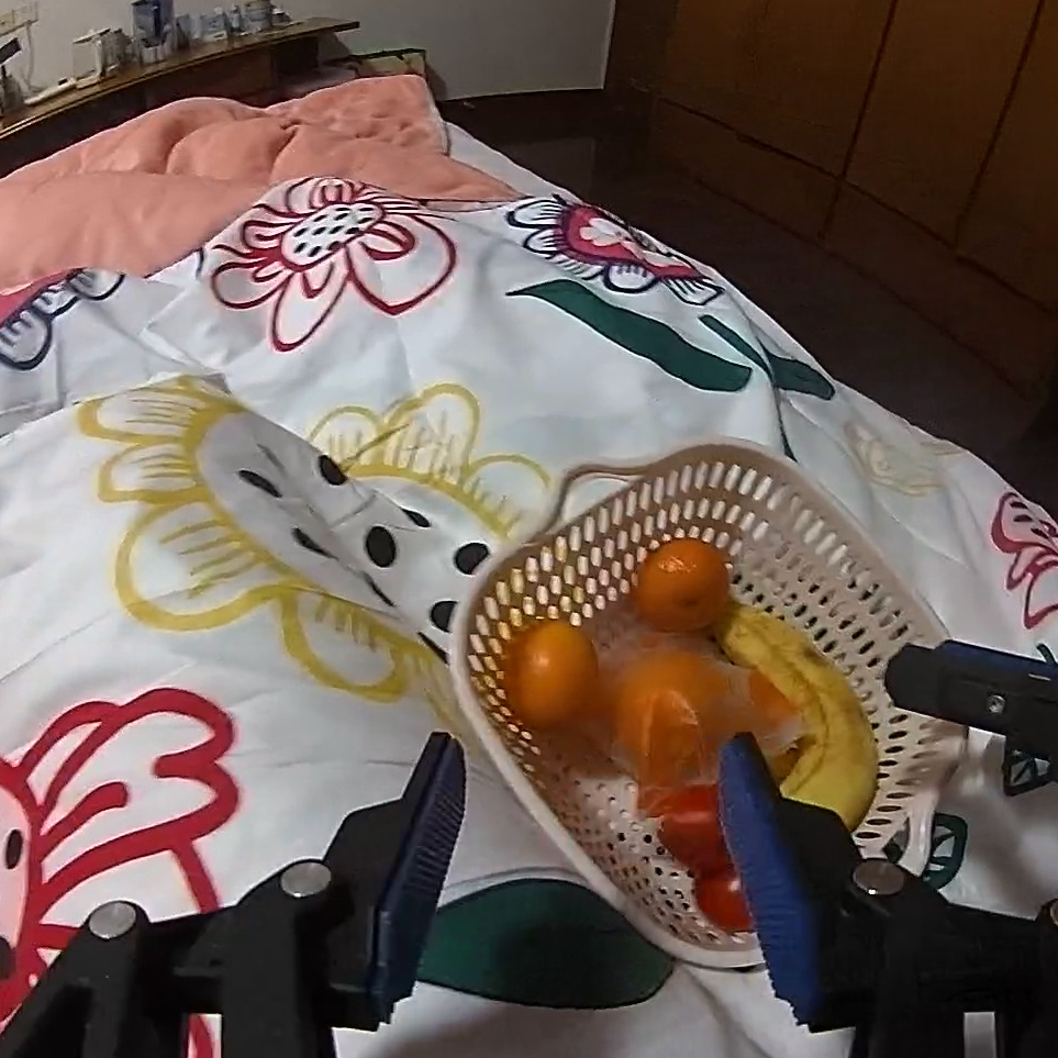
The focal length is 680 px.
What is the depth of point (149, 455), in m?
0.209
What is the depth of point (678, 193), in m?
2.055
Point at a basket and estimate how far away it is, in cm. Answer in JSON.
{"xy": [803, 563], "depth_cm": 28.0}
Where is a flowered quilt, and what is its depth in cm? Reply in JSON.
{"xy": [163, 538], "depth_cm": 18.4}
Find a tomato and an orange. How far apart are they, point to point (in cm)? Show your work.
Tomato: pixel (717, 890), depth ~ 20.1 cm
Orange: pixel (681, 582), depth ~ 27.0 cm
Gap across the image ~ 10.0 cm
Depth gap = 27.0 - 20.1 = 6.9 cm
Total distance = sqrt(gap across the image**2 + depth gap**2) = sqrt(10.0**2 + 6.9**2) = 12.1 cm
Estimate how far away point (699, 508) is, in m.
0.279
